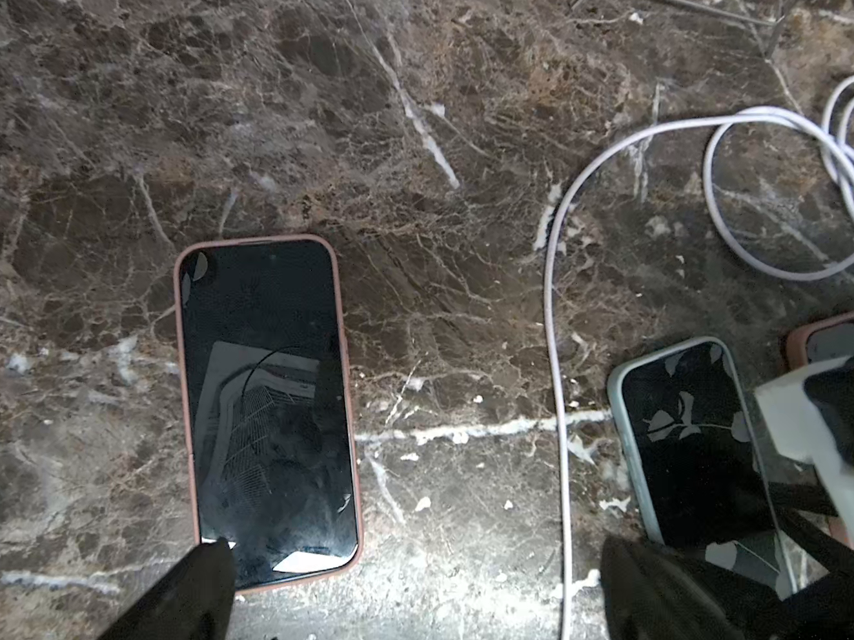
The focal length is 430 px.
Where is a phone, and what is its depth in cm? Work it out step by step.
Location: (260, 324)
Endpoints: (186, 419), (350, 405)
Size in the image = √((350 − 186)² + (419 − 405)²) = 165 px
Real size ≈ 7.3 cm
Depth = focal length × real size / size in the image = 430 × 7.3 / 165 = 19.0 cm
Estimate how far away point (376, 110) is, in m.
0.232
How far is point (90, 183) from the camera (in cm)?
20.5
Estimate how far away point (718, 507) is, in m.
0.235
